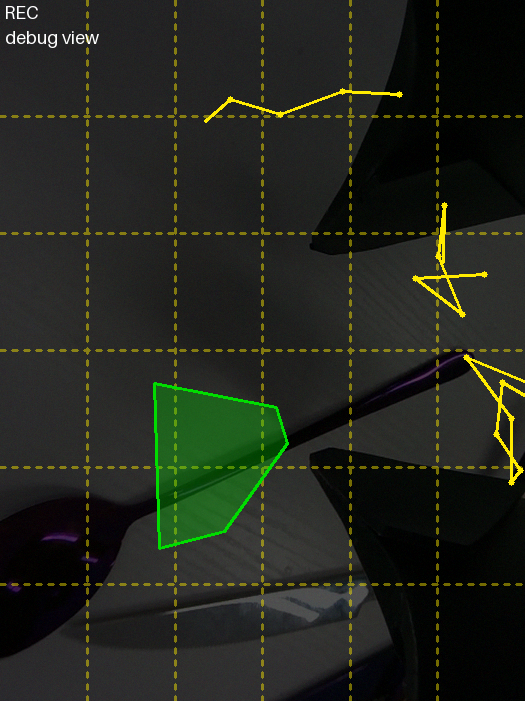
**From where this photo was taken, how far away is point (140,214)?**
around 145 millimetres

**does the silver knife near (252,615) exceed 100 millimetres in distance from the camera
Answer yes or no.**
yes

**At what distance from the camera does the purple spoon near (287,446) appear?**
around 164 millimetres

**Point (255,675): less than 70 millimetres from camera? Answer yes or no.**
no

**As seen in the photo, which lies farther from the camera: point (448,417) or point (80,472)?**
point (448,417)

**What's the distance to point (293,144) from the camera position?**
around 160 millimetres

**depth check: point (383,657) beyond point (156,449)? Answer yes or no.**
yes

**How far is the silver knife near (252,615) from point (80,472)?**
around 85 millimetres

